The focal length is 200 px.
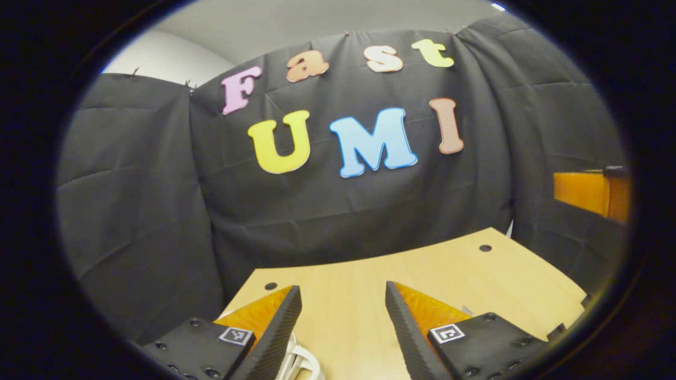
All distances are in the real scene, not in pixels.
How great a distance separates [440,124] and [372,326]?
42.83 inches

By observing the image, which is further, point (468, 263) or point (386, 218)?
point (386, 218)

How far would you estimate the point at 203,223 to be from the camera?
1111mm

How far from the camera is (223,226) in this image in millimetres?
1138

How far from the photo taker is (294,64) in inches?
38.53

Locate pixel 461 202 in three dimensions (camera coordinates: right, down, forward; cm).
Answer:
(70.8, 7.7, 92.7)

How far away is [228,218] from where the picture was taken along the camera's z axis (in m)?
1.127

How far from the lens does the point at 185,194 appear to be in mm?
995

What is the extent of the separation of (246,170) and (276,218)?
1.285ft

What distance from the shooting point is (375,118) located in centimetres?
95.8

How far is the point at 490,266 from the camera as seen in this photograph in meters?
0.455

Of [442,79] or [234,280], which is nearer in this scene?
[442,79]

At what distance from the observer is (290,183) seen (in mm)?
1052

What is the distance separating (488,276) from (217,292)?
153.3 centimetres

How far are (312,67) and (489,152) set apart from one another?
4.030 feet

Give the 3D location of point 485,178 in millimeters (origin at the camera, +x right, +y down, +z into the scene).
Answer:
(844, -83, 857)

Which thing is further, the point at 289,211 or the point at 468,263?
the point at 289,211
